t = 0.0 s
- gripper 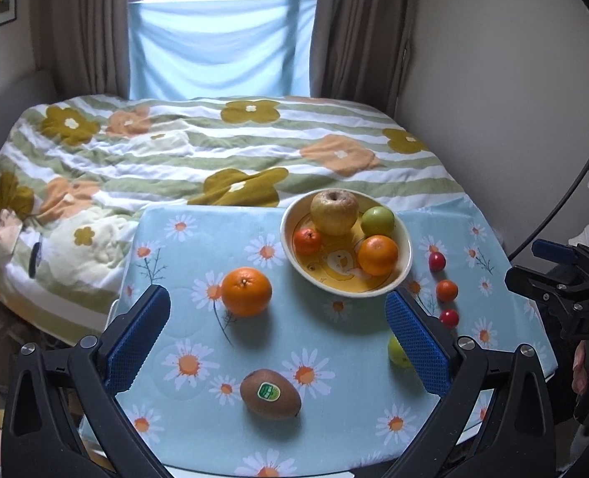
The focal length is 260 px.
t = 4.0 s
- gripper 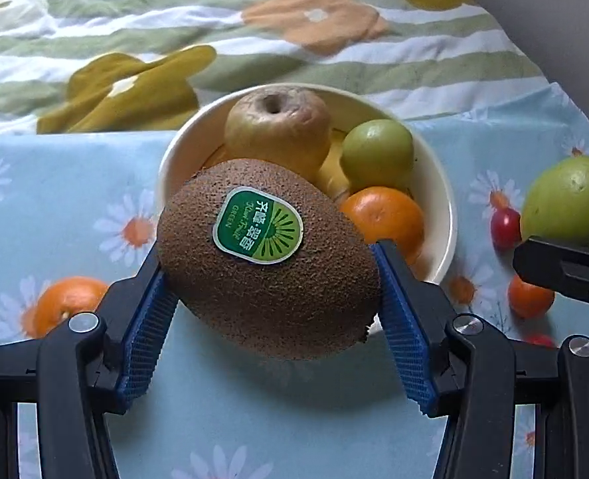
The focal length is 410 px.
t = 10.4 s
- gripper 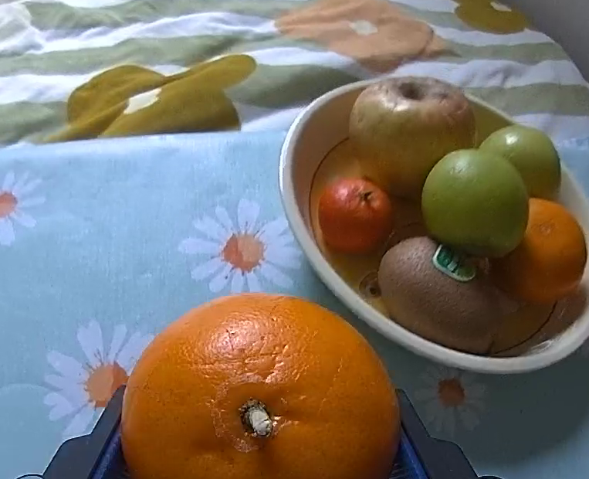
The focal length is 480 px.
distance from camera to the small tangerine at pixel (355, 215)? That's 22.7 cm.
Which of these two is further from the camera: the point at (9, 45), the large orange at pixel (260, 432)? The point at (9, 45) lies farther out.
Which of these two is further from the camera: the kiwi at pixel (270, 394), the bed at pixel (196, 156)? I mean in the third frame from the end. My answer is the bed.
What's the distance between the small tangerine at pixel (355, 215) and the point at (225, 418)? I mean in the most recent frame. Somewhere around 16.4 cm.
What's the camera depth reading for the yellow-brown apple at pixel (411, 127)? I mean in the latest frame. Depth: 22.7 cm.
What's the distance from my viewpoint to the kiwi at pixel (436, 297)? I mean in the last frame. About 19.7 cm from the camera.
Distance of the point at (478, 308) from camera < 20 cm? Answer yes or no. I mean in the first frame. no
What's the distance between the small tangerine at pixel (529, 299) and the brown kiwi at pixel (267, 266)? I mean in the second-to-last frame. Around 23.5 cm.
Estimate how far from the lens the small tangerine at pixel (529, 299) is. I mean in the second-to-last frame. That's 25.0 cm.
